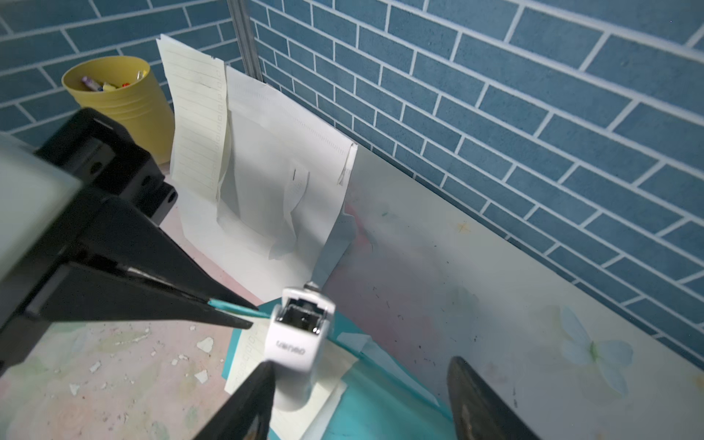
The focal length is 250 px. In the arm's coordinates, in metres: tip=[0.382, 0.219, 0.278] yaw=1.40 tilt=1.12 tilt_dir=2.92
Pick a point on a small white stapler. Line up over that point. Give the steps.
Small white stapler: pixel (297, 371)
Going straight down, the gripper lands at: (333, 412)
Error right in the image ~ -0.023 m
Error up in the image ~ -0.001 m
Image right, in the arm's axes = (cos(yaw), sin(yaw)) = (cos(1.40), sin(1.40)) = (0.170, 0.985)
Image up, in the arm's axes = (-sin(yaw), cos(yaw)) = (-0.985, 0.170)
Move = error right * image right + error up * image up = -0.023 * (0.170, 0.985) + (-0.001) * (-0.985, 0.170) = (-0.003, -0.023) m
Target = tip + move = (0.382, 0.219) + (-0.003, -0.023) = (0.379, 0.196) m
Distance to move = sqrt((-0.003)**2 + (-0.023)**2) = 0.023 m
Lined up already (within 0.02 m)? 0.023 >= 0.02, so no
